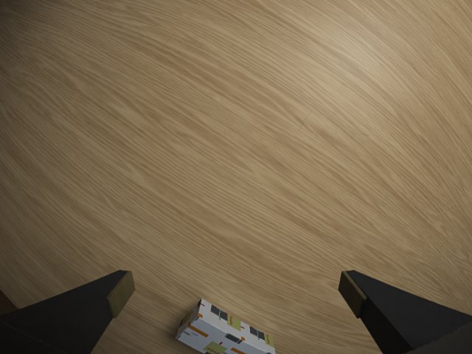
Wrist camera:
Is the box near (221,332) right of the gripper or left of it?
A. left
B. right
A
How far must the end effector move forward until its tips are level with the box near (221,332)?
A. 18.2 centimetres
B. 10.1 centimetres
B
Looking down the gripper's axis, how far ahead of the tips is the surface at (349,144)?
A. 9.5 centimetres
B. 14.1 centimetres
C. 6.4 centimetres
B
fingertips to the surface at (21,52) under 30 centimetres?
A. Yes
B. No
B
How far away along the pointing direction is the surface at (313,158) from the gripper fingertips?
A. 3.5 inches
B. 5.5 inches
B
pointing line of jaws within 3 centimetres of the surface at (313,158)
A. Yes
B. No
B
